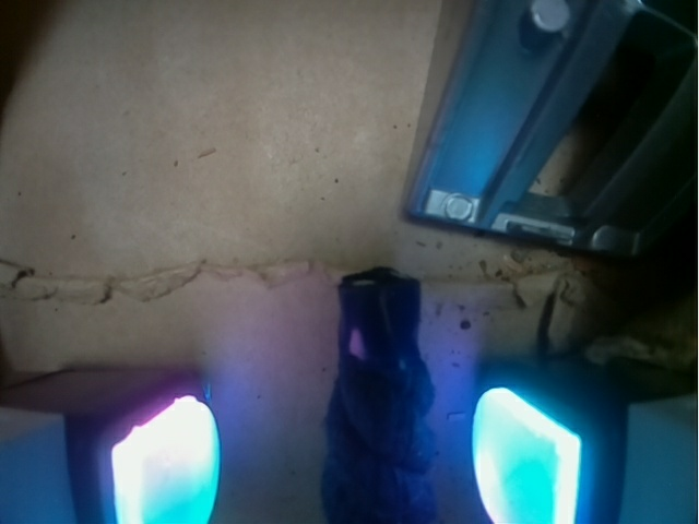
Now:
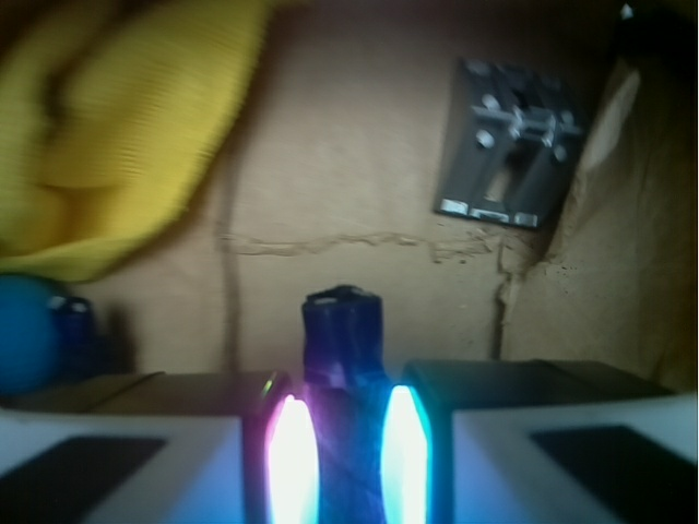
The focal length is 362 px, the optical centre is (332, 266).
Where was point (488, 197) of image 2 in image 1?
[534, 186]
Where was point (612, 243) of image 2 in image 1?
out of view
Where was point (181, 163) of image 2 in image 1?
out of view
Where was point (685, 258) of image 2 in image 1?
out of view
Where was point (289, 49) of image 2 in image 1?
out of view
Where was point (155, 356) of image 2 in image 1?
out of view
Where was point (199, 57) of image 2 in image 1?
out of view
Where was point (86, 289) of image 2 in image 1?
out of view
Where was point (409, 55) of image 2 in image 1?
out of view
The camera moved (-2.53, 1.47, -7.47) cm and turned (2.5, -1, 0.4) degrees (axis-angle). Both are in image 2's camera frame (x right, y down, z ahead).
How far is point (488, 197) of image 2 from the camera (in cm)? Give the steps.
Same point in image 1: (534, 186)
Lens distortion: small
With the camera's turn undone = (534, 186) rotated by (-2.5, 1, -0.4) degrees = (540, 200)
Disparity in x = 540 - 488 = 52 px
Pixels from centre = 540 - 332 = 208 px
Depth = (focal length * move right - pixels from centre * move ahead) / disparity = (362 * (-2.53) - 208 * (-7.47)) / 52 = (-915.86 - (-1553.76)) / 52 = 637.9 / 52 = 12.3 cm
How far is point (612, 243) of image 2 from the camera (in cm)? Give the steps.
Same point in image 1: out of view, so can't triangulate
Depth by eye ≈ 12.6 cm
